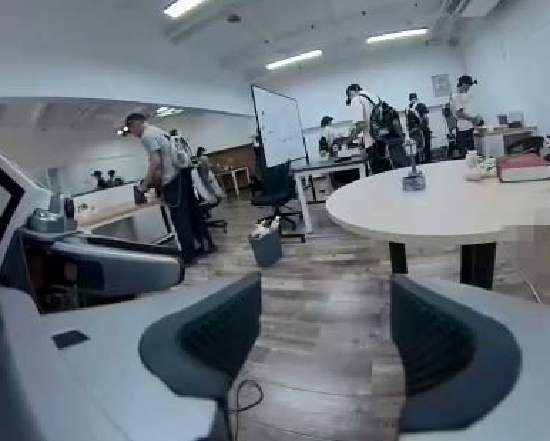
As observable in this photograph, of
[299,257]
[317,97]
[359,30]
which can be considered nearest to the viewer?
[299,257]

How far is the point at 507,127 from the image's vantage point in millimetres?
2031

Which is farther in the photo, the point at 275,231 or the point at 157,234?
the point at 157,234

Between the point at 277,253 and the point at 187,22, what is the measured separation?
3951 millimetres

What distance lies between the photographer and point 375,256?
68.72 inches

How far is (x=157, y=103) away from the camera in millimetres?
3202

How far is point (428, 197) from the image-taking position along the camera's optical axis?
0.59 m

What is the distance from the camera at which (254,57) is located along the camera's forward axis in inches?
166.31

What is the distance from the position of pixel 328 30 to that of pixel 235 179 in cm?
437.3

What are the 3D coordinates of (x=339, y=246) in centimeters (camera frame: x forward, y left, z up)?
(209.6, -62.9, -26.8)

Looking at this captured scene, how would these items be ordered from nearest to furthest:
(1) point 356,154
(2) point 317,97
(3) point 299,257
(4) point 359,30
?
(3) point 299,257 < (1) point 356,154 < (4) point 359,30 < (2) point 317,97

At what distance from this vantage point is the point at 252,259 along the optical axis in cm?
235.1

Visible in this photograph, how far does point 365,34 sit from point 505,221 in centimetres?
539.8

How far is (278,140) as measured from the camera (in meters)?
2.45

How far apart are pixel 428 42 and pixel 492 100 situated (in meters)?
2.27

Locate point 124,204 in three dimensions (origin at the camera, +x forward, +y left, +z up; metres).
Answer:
(2.281, 1.689, 0.105)

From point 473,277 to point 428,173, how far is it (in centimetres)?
54.2

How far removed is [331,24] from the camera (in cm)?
313.2

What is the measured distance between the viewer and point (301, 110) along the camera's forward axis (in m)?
5.06

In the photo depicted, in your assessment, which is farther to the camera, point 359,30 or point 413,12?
point 359,30

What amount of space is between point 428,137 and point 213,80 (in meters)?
4.86

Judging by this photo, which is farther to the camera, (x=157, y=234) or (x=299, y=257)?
(x=157, y=234)

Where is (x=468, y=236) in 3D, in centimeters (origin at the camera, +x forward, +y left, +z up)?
(34.1, -38.6, -5.4)
